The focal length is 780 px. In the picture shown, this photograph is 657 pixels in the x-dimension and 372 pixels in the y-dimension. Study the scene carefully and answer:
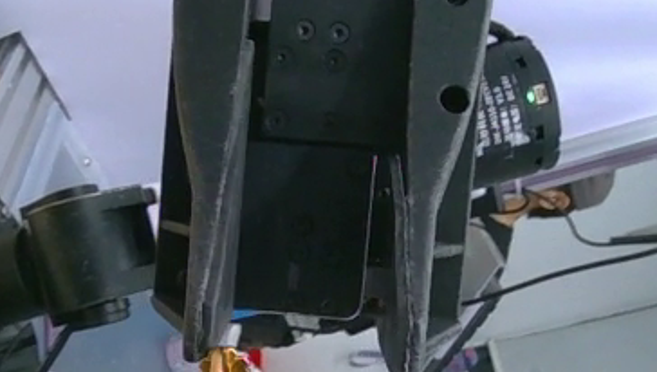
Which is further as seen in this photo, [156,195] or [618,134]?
[618,134]

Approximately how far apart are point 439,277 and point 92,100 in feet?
2.068

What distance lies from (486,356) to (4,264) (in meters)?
2.982

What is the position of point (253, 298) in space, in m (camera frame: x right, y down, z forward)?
(-0.022, 0.032, 0.218)

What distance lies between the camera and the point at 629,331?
3.168 metres

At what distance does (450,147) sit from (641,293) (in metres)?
3.257

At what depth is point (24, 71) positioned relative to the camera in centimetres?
72.4

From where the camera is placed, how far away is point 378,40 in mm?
220

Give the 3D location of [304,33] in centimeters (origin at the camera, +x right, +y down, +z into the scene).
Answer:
(-0.7, -4.1, 22.1)

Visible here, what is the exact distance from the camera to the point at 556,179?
2.717 feet

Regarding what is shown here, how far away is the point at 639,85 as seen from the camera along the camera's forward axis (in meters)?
0.797

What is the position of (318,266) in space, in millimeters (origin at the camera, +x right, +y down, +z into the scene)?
(-3, 23, 218)

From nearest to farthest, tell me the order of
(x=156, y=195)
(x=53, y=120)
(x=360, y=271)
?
(x=360, y=271)
(x=156, y=195)
(x=53, y=120)

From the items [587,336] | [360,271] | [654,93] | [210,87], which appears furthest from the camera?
[587,336]

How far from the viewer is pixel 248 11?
0.666 feet

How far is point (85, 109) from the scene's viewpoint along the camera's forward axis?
2.566 ft

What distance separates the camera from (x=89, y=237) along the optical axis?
46.4cm

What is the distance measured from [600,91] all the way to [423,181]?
0.667 meters

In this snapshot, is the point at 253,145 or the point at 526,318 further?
the point at 526,318

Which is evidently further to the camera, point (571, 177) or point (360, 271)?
point (571, 177)

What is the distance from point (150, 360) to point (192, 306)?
0.687m

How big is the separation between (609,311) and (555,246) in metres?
0.548

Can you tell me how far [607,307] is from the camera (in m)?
3.221
